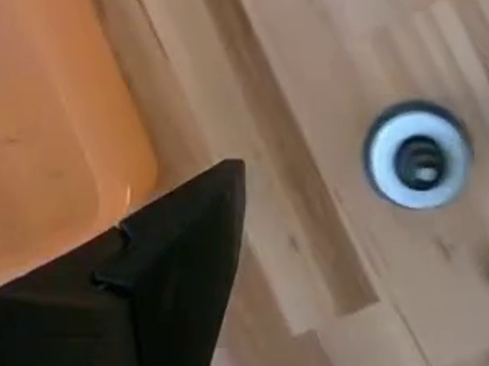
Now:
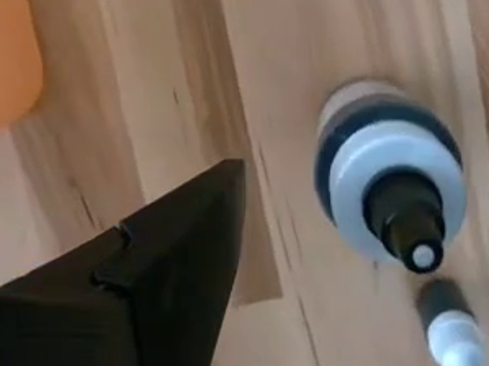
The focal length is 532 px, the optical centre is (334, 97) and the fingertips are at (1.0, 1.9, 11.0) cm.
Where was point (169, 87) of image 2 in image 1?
[251, 149]
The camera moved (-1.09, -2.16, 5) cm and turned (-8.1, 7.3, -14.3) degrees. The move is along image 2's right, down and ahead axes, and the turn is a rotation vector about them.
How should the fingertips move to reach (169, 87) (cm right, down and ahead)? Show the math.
In image 1: (251, 149)
Lens distortion: small
Without the rotation = (251, 149) rotated by (8.1, -7.3, 14.3) degrees = (179, 43)
Disparity in y = 43 - 87 = -44 px
Pixels from centre = 43 - 97 = -54 px
Depth = (focal length × move down - pixels from centre × move ahead) / disparity = (532 × (-2.16) - (-54) × 5) / (-44) = (-1149.12 - (-270)) / (-44) = -879.12 / (-44) = 20.0 cm
Right of the camera = (x - centre x) × depth / focal length = (169 - 334) × 20.0 / 532 = -6.2 cm
Down from the camera = (y - centre y) × depth / focal length = (87 - 97) × 20.0 / 532 = -0.4 cm
Offset = (right, down, depth) - fingertips = (-6.2, -0.4, 20.0) - (1.0, 1.9, 11.0) = (-7.2, -2.3, 9.0) cm
Between the fingers? no
